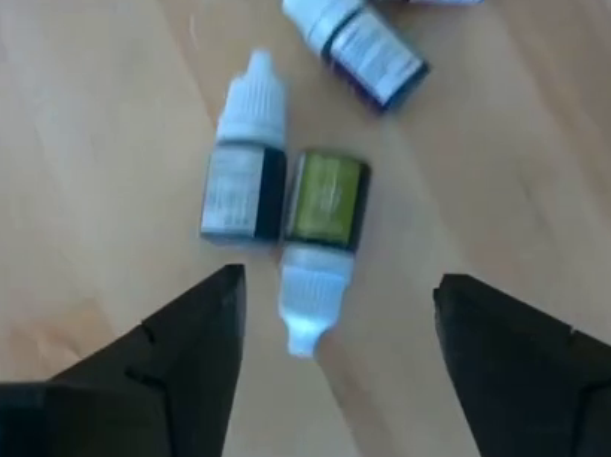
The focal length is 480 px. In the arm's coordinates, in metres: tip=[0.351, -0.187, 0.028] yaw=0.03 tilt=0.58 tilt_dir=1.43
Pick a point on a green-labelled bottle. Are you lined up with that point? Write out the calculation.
Green-labelled bottle: at (319, 241)
Spot straight below the gripper: (340, 289)
Gap right in the picture ≈ -0.005 m
Gap up in the picture ≈ 0.011 m
Picture right, in the arm's axes = (cos(yaw), sin(yaw)) = (cos(0.03), sin(0.03)) = (1.000, 0.030)
Picture up, in the arm's axes = (-sin(yaw), cos(yaw)) = (-0.030, 1.000)
Move = gap right × picture right + gap up × picture up = -0.005 × (1.000, 0.030) + 0.011 × (-0.030, 1.000) = (-0.005, 0.011) m
New position = tip + move = (0.351, -0.187) + (-0.005, 0.011) = (0.346, -0.176) m
Length of the move = √((-0.005)² + 0.011²) = 0.012 m
Lined up (within 0.02 m)? 0.012 < 0.02, so yes
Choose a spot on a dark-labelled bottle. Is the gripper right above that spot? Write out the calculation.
Dark-labelled bottle: at (245, 168)
Spot straight below the gripper: (340, 289)
Gap right in the picture ≈ -0.022 m
Gap up in the picture ≈ 0.027 m
Picture right, in the arm's axes = (cos(yaw), sin(yaw)) = (cos(0.03), sin(0.03)) = (1.000, 0.030)
Picture up, in the arm's axes = (-sin(yaw), cos(yaw)) = (-0.030, 1.000)
Move = gap right × picture right + gap up × picture up = -0.022 × (1.000, 0.030) + 0.027 × (-0.030, 1.000) = (-0.023, 0.026) m
New position = tip + move = (0.351, -0.187) + (-0.023, 0.026) = (0.328, -0.161) m
Length of the move = √((-0.023)² + 0.026²) = 0.035 m
Lined up (within 0.02 m)? 0.035 ≥ 0.02, so no
